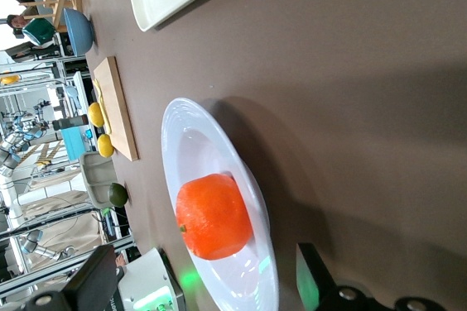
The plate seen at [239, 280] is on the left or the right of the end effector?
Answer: From what I can see, right.
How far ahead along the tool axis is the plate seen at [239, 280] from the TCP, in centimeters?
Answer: 12.6 cm in the pointing direction.
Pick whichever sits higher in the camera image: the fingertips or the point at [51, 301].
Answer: The fingertips are higher in the camera image.
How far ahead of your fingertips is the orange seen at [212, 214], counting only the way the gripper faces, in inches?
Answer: Approx. 3.6 in.
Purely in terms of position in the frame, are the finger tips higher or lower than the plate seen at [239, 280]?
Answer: The finger tips are higher in the frame.
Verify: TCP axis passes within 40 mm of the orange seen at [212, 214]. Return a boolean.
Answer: True
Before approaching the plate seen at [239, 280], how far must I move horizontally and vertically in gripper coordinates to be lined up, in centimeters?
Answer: You'd move 2.3 cm to the right and 9.5 cm down.
